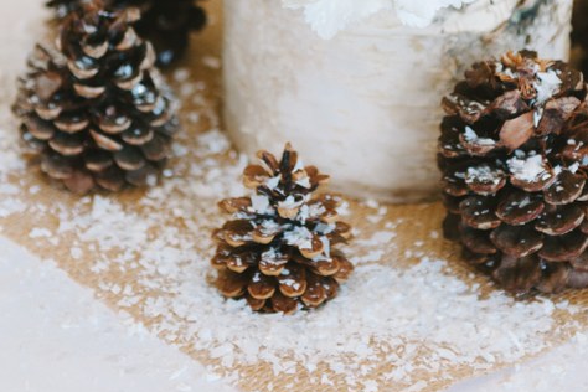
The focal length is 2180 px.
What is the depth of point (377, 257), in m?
0.79
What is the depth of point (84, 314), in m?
0.76
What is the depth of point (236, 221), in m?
0.76
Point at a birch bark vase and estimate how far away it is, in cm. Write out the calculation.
Position in the image: (377, 75)
Edge pixels: (226, 122), (568, 15)
Span in the image = sqrt((568 - 226)**2 + (122 - 15)**2) = 358 px
True span ~ 13.3 cm
Distance = focal length * true span / span in the image = 2180 * 13.3 / 358 = 81.0 cm
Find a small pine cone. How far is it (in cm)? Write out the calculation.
Position in the image: (532, 175)
Edge pixels: (498, 61), (570, 287)
Span in the image = sqrt((570 - 498)**2 + (287 - 61)**2) = 237 px
True span ~ 8.2 cm
Distance = focal length * true span / span in the image = 2180 * 8.2 / 237 = 75.4 cm
